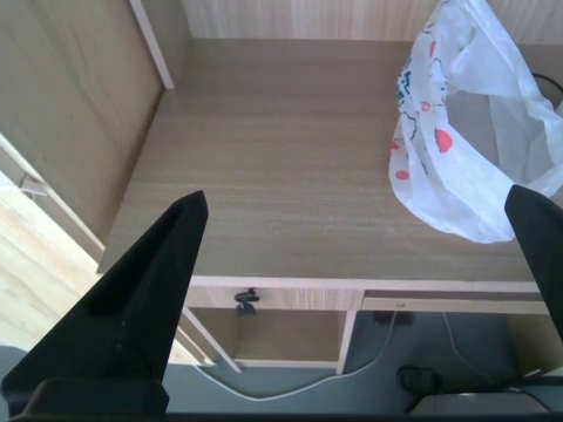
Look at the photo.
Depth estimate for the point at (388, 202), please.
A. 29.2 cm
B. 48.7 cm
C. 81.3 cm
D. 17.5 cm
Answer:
B
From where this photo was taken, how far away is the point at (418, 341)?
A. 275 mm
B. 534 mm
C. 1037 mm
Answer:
C
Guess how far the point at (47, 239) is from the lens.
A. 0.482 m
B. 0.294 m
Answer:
A
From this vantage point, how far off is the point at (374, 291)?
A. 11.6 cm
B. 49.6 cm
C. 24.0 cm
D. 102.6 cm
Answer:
B
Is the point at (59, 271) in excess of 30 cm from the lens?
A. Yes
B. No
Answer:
A
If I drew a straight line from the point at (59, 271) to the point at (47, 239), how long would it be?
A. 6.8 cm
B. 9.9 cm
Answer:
B
